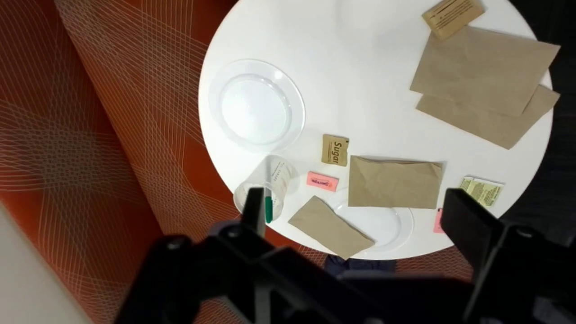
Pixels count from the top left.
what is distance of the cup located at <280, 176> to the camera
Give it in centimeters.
The cup located at <280, 176> sits about 65.5 centimeters away.
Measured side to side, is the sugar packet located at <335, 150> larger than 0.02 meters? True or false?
true
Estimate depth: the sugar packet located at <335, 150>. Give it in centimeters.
The camera is 61.9 centimeters from the sugar packet located at <335, 150>.
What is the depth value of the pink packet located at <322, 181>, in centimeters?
Approximately 66.8 centimeters.
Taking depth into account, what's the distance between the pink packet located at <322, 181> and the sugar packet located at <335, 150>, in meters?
They're about 0.081 meters apart.
